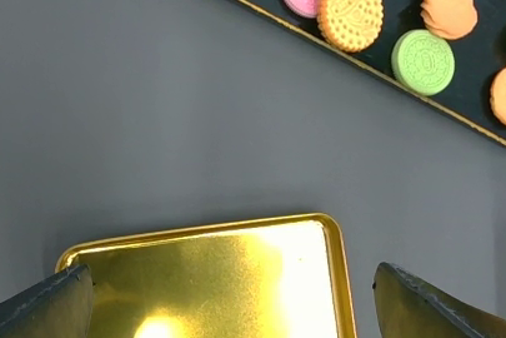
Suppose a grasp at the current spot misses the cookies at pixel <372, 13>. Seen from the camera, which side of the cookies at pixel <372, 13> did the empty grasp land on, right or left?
Left
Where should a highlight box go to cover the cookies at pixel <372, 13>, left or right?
Right
